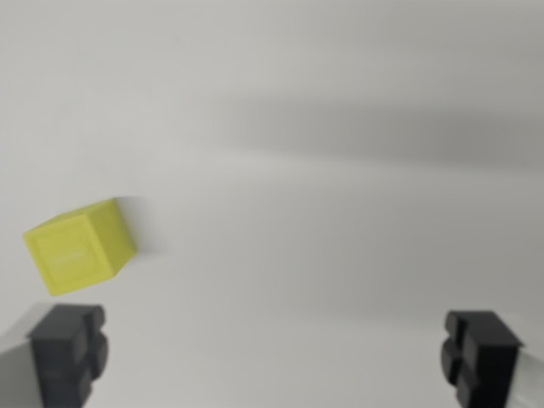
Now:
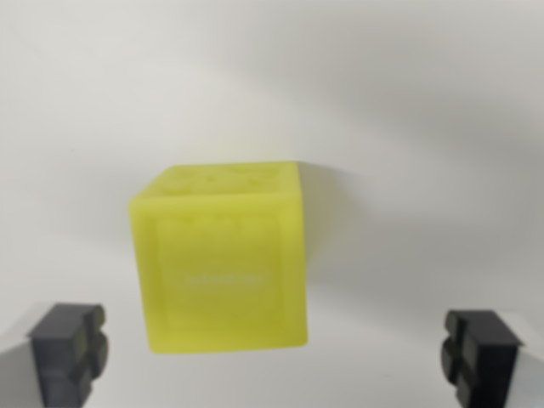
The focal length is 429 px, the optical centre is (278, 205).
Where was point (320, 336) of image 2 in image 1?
[158, 281]
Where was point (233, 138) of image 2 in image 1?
[80, 194]
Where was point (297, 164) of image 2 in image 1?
[114, 198]
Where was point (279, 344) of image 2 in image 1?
[103, 279]
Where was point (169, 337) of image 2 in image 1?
[56, 288]
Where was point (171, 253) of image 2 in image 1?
[45, 251]
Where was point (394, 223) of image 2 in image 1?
[171, 214]
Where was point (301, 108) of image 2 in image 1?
[105, 172]
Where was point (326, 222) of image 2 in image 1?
[138, 222]
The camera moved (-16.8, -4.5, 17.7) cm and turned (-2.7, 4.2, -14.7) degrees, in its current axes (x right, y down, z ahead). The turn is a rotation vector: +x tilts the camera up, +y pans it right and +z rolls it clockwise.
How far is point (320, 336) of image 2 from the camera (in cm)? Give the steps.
Same point in image 1: (158, 281)
Lens distortion: small
With the camera's turn undone = (158, 281) rotated by (2.7, -4.2, 14.7) degrees = (111, 225)
Parallax in x = 111 - 320 = -209 px
Pixels from centre = 111 - 278 = -167 px
Depth = (focal length * move right - pixels from centre * move ahead) / parallax = (429 * (-16.8) - (-167) * 17.7) / (-209) = (-7207.2 - (-2955.9)) / (-209) = -4251.3 / (-209) = 20.3 cm
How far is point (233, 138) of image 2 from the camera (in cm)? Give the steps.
Same point in image 1: (80, 194)
Lens distortion: small
With the camera's turn undone = (80, 194) rotated by (2.7, -4.2, 14.7) degrees = (52, 117)
Parallax in x = 52 - 233 = -181 px
Pixels from centre = 52 - 278 = -226 px
Depth = (focal length * move right - pixels from centre * move ahead) / parallax = (429 * (-16.8) - (-226) * 17.7) / (-181) = (-7207.2 - (-4000.2)) / (-181) = -3207 / (-181) = 17.7 cm
